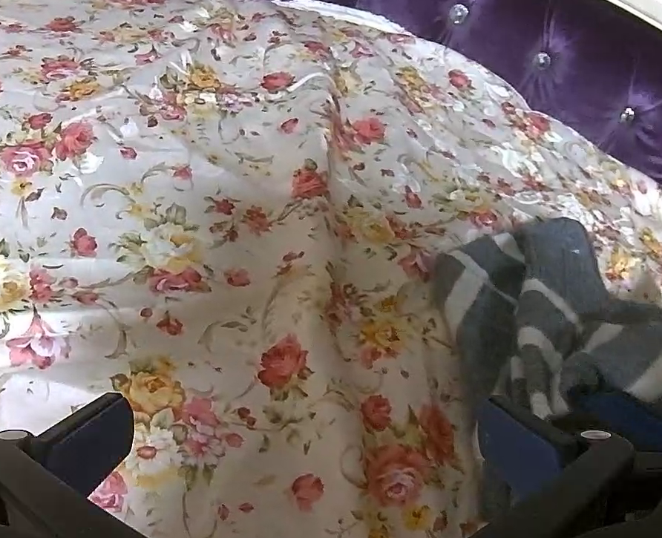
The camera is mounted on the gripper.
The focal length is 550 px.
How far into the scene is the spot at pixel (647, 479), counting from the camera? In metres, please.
It's about 0.082 metres away.
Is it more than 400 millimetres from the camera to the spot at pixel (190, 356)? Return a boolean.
False
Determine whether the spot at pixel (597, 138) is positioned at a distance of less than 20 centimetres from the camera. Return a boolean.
False
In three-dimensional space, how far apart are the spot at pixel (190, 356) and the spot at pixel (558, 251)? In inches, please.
Just about 9.0 inches.
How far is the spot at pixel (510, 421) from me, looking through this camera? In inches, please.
Estimated at 4.6 inches.
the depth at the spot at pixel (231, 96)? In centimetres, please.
The depth is 33.7 centimetres.
